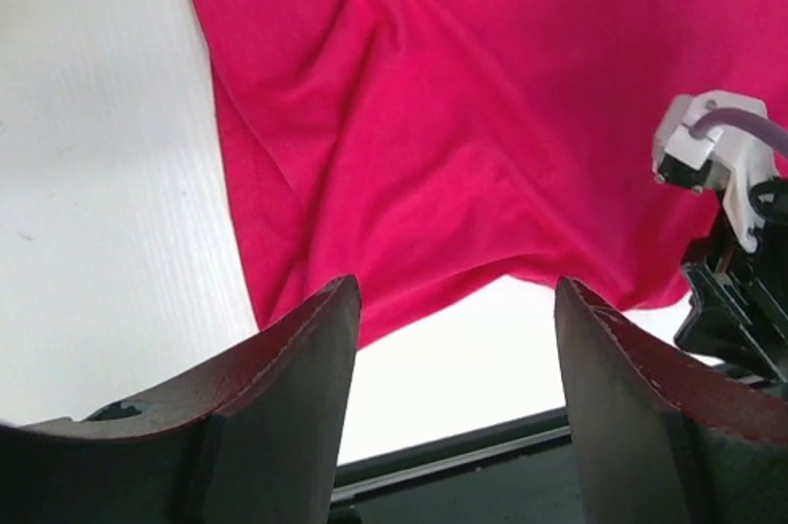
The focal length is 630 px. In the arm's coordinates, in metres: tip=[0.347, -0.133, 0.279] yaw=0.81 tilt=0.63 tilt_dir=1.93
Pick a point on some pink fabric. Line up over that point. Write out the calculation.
Pink fabric: pixel (460, 13)
Spot straight below the gripper: (331, 113)
Gap right in the picture ≈ 0.081 m
Gap up in the picture ≈ 0.056 m
Picture right, in the arm's axes = (cos(yaw), sin(yaw)) = (cos(0.81), sin(0.81)) = (0.689, 0.724)
Picture up, in the arm's axes = (-sin(yaw), cos(yaw)) = (-0.724, 0.689)
Move = gap right × picture right + gap up × picture up = 0.081 × (0.689, 0.724) + 0.056 × (-0.724, 0.689) = (0.015, 0.097) m
New position = tip + move = (0.347, -0.133) + (0.015, 0.097) = (0.362, -0.036) m
Length of the move = √(0.015² + 0.097²) = 0.098 m
Lined up to begin with (within 0.02 m)? 0.098 ≥ 0.02, so no
